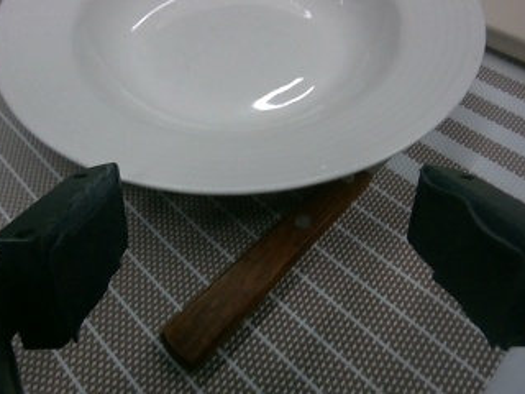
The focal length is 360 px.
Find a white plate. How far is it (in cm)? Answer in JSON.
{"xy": [225, 81], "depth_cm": 17.6}
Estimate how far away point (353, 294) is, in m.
0.127
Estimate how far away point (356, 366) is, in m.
0.115
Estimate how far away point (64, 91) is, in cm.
14.2
